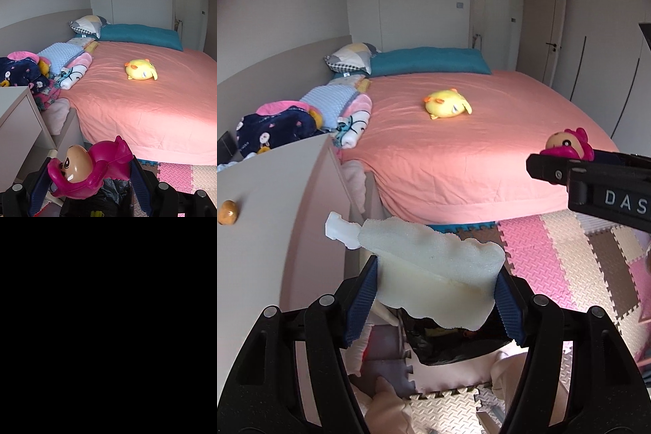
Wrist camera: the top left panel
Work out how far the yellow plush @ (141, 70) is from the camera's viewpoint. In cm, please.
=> The camera is 86.0cm from the yellow plush @ (141, 70).
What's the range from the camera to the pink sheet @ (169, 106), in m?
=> Maybe 0.717m.
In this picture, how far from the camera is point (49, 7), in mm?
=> Roughly 1047mm.
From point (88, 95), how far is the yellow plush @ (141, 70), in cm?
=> About 37.6cm.
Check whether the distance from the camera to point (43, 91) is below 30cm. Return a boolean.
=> False
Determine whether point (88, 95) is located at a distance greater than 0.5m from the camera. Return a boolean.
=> True
